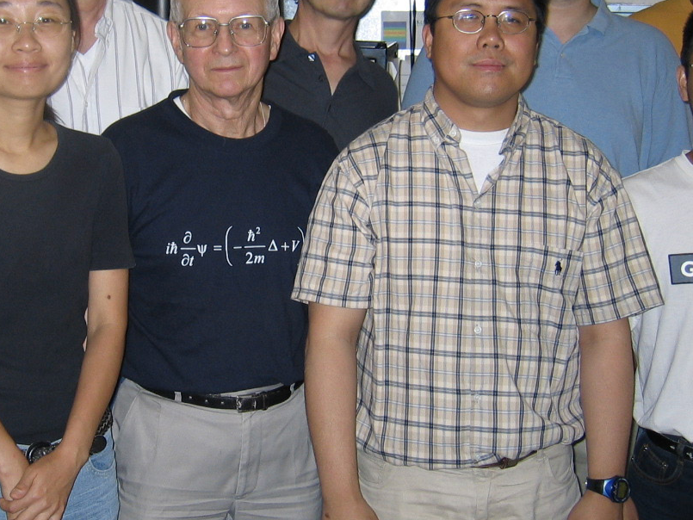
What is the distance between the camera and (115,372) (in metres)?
1.55

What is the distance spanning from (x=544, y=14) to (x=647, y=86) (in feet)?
1.86

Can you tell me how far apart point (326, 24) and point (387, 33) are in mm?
1290

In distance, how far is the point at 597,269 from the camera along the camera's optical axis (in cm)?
165

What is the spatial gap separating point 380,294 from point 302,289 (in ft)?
0.47

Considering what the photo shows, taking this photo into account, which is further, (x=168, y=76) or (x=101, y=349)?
(x=168, y=76)

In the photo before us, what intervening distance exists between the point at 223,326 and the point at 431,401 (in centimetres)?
40

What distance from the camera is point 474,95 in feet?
5.16

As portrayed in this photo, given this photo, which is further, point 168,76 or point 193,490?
point 168,76

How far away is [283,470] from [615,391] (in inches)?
24.8

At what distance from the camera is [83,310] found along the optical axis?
1.54 m

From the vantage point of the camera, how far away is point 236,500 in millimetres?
1719

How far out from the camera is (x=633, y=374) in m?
1.76

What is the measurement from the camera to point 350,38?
227 cm

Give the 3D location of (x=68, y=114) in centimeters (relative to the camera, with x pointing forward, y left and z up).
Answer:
(195, 65, 34)

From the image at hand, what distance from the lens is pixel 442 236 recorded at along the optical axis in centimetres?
158

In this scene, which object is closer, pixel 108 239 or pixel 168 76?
pixel 108 239

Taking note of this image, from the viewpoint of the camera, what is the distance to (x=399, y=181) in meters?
1.58

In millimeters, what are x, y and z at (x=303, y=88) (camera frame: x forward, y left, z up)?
(2143, 107, 429)

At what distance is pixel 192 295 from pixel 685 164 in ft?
3.39

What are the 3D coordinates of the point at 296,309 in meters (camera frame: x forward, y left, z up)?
(1.71, 0.10, -0.09)
